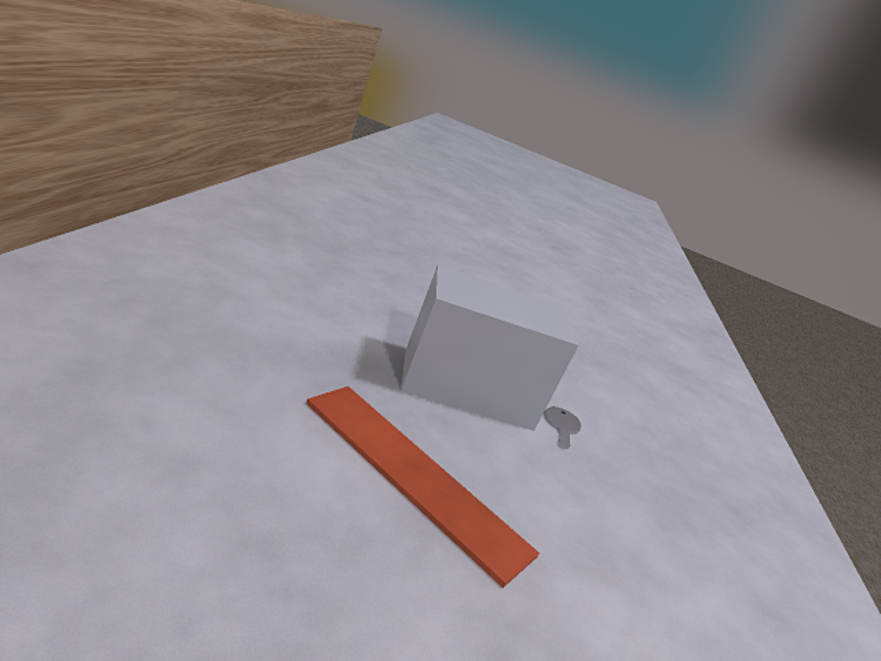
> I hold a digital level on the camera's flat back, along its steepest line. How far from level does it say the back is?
64°
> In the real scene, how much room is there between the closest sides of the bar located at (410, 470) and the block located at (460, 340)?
3.7 cm
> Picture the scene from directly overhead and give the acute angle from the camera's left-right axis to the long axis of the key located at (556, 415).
89°
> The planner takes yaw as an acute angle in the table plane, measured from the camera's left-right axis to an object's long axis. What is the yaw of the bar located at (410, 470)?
40°
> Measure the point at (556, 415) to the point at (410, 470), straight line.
15.1 cm
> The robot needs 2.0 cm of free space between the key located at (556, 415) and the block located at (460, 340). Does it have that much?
nope
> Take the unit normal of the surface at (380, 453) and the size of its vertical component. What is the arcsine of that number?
89°
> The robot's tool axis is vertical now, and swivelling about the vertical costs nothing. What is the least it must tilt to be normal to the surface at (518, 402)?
90°
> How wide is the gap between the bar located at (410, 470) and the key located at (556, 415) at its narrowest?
10.3 cm
